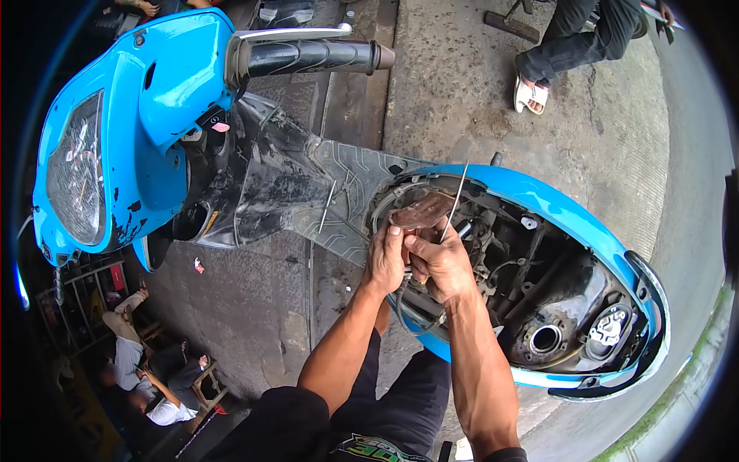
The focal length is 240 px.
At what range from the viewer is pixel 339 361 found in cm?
32.4

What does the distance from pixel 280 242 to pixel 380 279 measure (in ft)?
3.001

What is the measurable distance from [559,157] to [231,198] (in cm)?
128.1

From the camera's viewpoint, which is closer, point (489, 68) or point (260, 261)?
point (489, 68)

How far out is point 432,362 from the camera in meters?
0.608

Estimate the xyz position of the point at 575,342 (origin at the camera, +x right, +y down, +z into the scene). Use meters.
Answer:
(0.384, 0.223, 0.309)

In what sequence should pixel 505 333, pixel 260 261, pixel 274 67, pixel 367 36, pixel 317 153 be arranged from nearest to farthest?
pixel 274 67, pixel 505 333, pixel 317 153, pixel 367 36, pixel 260 261

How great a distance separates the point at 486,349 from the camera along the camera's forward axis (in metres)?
0.269

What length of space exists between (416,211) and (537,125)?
0.975 metres

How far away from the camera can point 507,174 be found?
0.410 m

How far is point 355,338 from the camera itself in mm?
340

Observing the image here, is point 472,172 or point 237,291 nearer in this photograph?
point 472,172

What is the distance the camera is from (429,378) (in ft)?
1.813

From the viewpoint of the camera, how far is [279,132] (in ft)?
1.918

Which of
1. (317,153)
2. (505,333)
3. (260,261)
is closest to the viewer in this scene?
(505,333)

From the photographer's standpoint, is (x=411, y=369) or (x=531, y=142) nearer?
(x=411, y=369)

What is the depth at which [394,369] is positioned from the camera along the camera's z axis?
1178 millimetres

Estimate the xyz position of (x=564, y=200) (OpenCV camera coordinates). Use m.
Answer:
(0.349, -0.055, 0.349)

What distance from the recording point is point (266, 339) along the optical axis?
1248 millimetres

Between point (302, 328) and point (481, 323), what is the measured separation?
1.159 meters

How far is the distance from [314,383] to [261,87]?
4.264 feet

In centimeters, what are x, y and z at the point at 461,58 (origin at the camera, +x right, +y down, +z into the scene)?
(37.1, -79.3, 83.9)

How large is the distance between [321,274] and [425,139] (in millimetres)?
804
